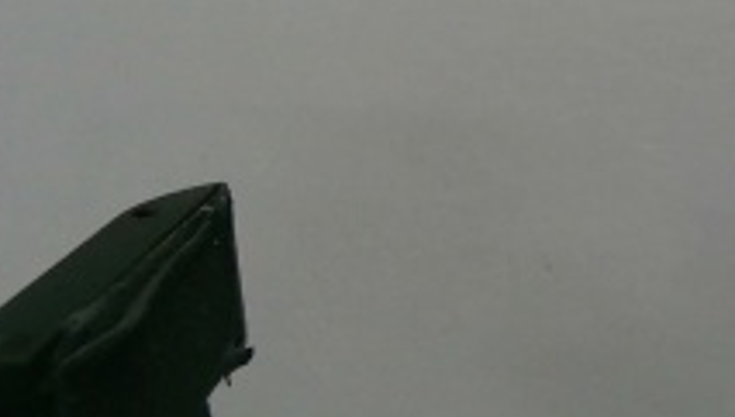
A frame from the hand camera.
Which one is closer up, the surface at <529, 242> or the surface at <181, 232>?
The surface at <181, 232>
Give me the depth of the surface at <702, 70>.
7.5 inches
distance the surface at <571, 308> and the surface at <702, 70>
3.2 inches
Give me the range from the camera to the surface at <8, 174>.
8.2 inches
